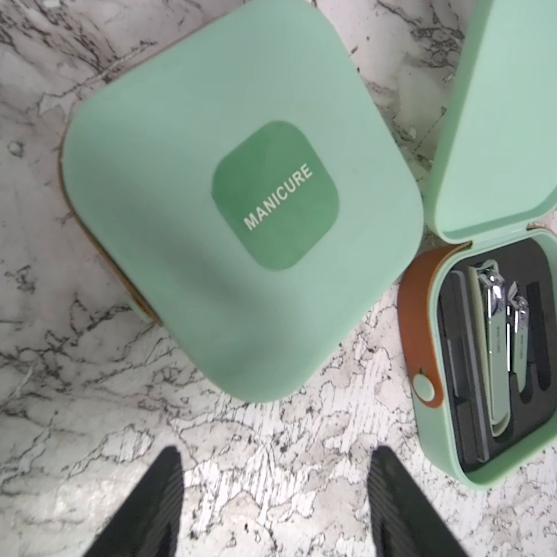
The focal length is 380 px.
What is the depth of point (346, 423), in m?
0.167
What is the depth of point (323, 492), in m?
0.162
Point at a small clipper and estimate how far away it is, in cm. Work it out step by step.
Pixel: (517, 301)
Edges: (518, 286), (518, 391)
Size in pixels = 391 - 286 = 105 px
Real size ≈ 5.1 cm
Distance from the camera = focal length * real size / size in pixels = 380 * 5.1 / 105 = 18.5 cm
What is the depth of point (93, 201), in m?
0.102
